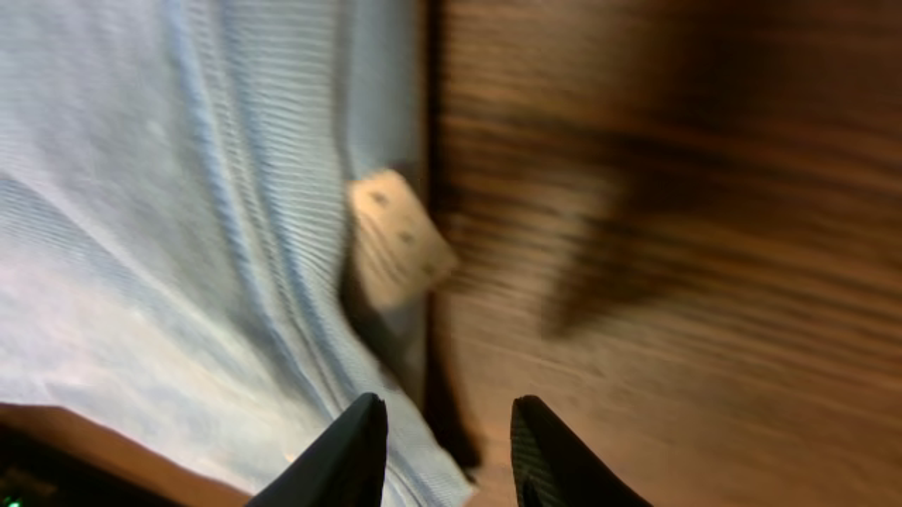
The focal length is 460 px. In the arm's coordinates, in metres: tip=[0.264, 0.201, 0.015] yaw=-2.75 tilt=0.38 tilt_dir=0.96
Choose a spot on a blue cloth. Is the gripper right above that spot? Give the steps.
Blue cloth: pixel (179, 141)
Going straight down, the gripper lands at: (477, 340)
Offset right in the image ~ -0.072 m
Offset up in the image ~ 0.044 m
Image right, in the arm's axes = (cos(yaw), sin(yaw)) = (cos(-2.75), sin(-2.75)) = (-0.924, -0.382)
Image up, in the arm's axes = (-sin(yaw), cos(yaw)) = (0.382, -0.924)
Move = offset right * image right + offset up * image up = -0.072 * (-0.924, -0.382) + 0.044 * (0.382, -0.924) = (0.083, -0.013) m
Target = tip + move = (0.264, 0.201) + (0.083, -0.013) = (0.347, 0.188) m
Distance to move = sqrt(0.083**2 + (-0.013)**2) = 0.084 m
Lined up (within 0.02 m)? 0.084 >= 0.02, so no
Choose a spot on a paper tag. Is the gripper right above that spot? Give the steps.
Paper tag: pixel (402, 255)
Going straight down, the gripper lands at: (477, 340)
Offset right in the image ~ -0.017 m
Offset up in the image ~ 0.023 m
Image right, in the arm's axes = (cos(yaw), sin(yaw)) = (cos(-2.75), sin(-2.75)) = (-0.924, -0.382)
Image up, in the arm's axes = (-sin(yaw), cos(yaw)) = (0.382, -0.924)
Move = offset right * image right + offset up * image up = -0.017 * (-0.924, -0.382) + 0.023 * (0.382, -0.924) = (0.024, -0.015) m
Target = tip + move = (0.264, 0.201) + (0.024, -0.015) = (0.288, 0.186) m
Distance to move = sqrt(0.024**2 + (-0.015)**2) = 0.028 m
Lined up (within 0.02 m)? 0.028 >= 0.02, so no
